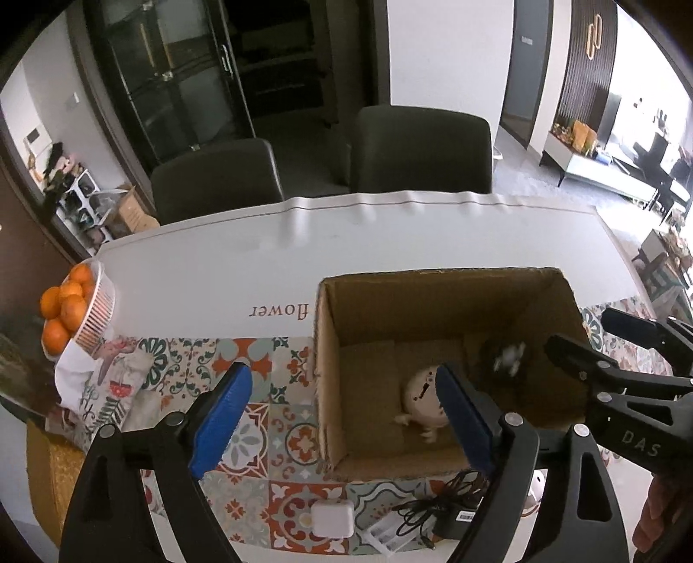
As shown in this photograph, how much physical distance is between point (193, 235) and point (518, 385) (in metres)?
0.639

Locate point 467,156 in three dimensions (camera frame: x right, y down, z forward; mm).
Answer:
(325, -360, 576)

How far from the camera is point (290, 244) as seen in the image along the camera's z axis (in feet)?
1.490

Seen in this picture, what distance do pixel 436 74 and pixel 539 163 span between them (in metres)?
1.903

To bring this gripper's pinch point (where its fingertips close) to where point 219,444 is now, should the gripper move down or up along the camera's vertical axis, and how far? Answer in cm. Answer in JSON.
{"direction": "down", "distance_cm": 1.9}

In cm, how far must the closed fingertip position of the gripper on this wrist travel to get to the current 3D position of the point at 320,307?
7.7

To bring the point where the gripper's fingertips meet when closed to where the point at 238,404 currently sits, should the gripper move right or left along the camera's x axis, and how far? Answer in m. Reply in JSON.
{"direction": "left", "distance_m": 0.044}

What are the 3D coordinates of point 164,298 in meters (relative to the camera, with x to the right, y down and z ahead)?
(-0.336, 0.007, 0.418)

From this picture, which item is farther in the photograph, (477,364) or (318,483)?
(477,364)

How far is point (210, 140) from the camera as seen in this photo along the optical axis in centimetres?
122.3

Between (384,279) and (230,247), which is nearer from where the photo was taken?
(384,279)

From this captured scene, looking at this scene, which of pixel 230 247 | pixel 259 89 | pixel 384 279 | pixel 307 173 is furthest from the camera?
pixel 259 89

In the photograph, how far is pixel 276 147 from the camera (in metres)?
2.127

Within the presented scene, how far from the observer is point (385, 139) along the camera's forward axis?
0.574m

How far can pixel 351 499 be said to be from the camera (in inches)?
9.43

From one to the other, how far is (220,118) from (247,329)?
1.368 meters

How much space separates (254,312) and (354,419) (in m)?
0.212

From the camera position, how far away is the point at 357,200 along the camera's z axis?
499 mm

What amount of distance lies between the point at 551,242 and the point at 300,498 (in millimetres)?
611

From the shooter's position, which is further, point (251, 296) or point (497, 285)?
point (251, 296)

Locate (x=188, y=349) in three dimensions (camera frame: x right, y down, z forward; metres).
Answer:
(-0.242, 0.085, 0.359)

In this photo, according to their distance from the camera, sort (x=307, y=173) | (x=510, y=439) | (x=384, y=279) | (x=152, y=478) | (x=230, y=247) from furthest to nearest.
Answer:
1. (x=307, y=173)
2. (x=230, y=247)
3. (x=152, y=478)
4. (x=384, y=279)
5. (x=510, y=439)

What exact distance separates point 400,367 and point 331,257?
208 mm

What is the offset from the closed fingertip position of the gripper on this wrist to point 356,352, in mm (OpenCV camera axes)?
(17, 38, 198)

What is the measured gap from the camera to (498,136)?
2.215 meters

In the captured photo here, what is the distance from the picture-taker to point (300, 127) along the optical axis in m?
2.354

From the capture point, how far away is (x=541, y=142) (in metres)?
1.763
